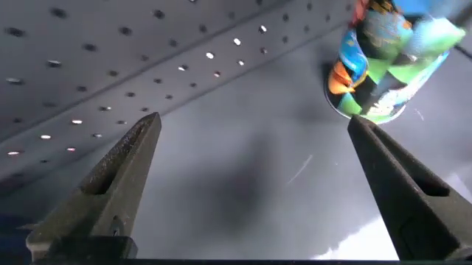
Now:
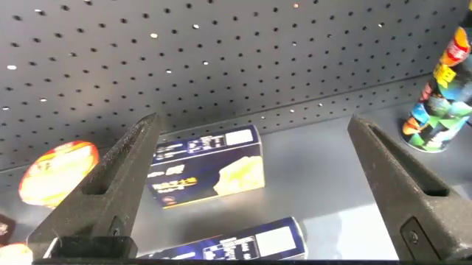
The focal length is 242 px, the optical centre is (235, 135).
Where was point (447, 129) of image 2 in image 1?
[403, 84]
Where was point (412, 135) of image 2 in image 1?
[343, 96]
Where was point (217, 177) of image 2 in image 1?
out of view
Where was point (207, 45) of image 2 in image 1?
out of view
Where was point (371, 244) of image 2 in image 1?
out of view
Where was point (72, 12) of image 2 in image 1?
out of view
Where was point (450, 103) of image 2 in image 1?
[413, 25]
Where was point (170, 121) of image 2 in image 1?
out of view
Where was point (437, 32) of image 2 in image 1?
out of view
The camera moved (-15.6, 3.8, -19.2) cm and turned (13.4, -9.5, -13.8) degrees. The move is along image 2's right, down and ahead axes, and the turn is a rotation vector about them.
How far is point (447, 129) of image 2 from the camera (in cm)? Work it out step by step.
Same point in image 1: (403, 84)
Lens distortion: small
Corrected for the turn = (403, 84) rotated by (-13.4, 9.5, 13.8) degrees = (472, 190)
Shift in y = 190 - 129 = 61 px
Pixels from centre = 190 - 135 = 55 px
Depth = (focal length × move down - pixels from centre × move ahead) / shift = (242 × 3.8 - 55 × (-19.2)) / 61 = (919.6 - (-1056)) / 61 = 1975.6 / 61 = 32.4 cm
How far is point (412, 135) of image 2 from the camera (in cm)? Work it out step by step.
Same point in image 1: (343, 96)
Lens distortion: small
Corrected for the turn = (343, 96) rotated by (-13.4, 9.5, 13.8) degrees = (396, 186)
Shift in y = 186 - 135 = 51 px
Pixels from centre = 186 - 135 = 51 px
Depth = (focal length × move down - pixels from centre × move ahead) / shift = (242 × 3.8 - 51 × (-19.2)) / 51 = (919.6 - (-979.2)) / 51 = 1898.8 / 51 = 37.2 cm
